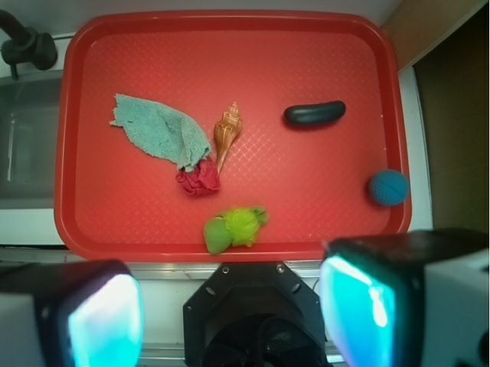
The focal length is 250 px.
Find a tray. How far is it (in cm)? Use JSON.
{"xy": [230, 30], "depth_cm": 30.9}
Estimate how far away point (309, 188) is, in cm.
29.4
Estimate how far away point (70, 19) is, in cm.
29.1
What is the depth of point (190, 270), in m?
0.287
